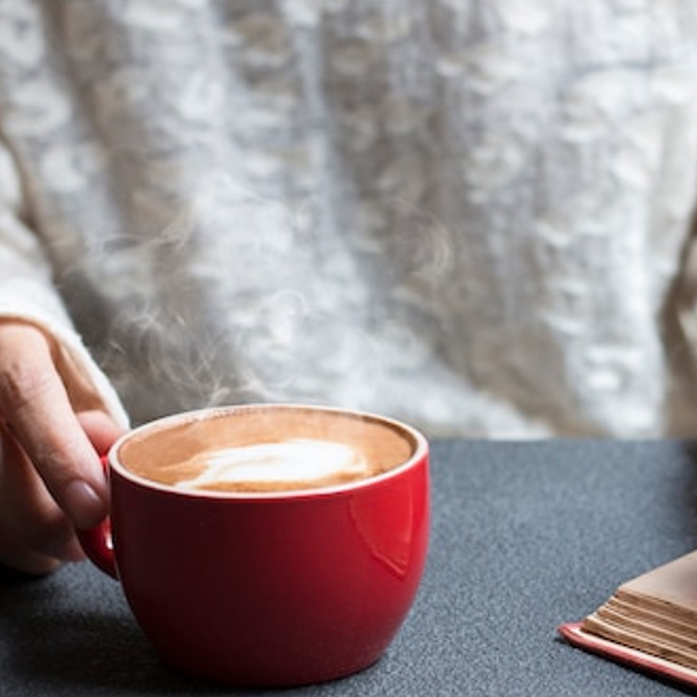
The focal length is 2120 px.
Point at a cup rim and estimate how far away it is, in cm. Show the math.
Location: (271, 495)
Edges: (106, 457), (427, 448)
Span in the image = sqrt((427 - 106)^2 + (457 - 448)^2) = 321 px
Physical span ≈ 10.2 cm
Distance = focal length * physical span / span in the image = 2120 * 10.2 / 321 = 67.4 cm
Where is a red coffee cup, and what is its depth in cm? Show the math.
Location: (267, 541)
Edges: (81, 537), (427, 541)
Span in the image = sqrt((427 - 81)^2 + (541 - 537)^2) = 346 px
Physical span ≈ 10.6 cm
Distance = focal length * physical span / span in the image = 2120 * 10.6 / 346 = 64.9 cm
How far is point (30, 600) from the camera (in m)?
0.735
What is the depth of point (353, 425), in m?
0.690
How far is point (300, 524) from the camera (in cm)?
63.0
